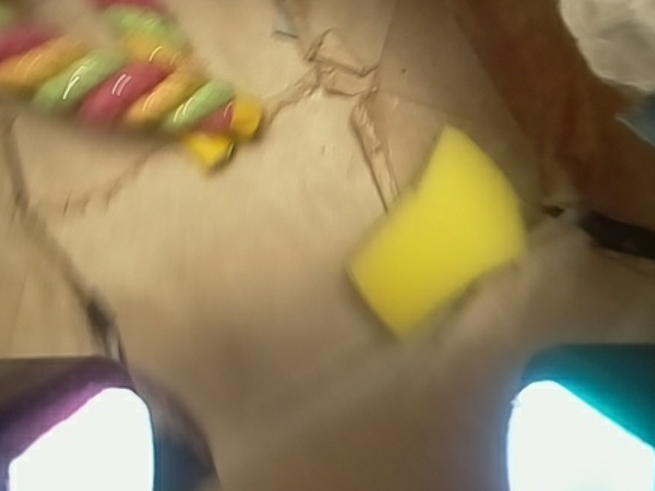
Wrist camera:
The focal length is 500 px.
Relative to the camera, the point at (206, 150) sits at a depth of 16.3 centimetres.
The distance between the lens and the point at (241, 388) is 17.9 centimetres.
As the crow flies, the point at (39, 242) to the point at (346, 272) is 10.8 centimetres.
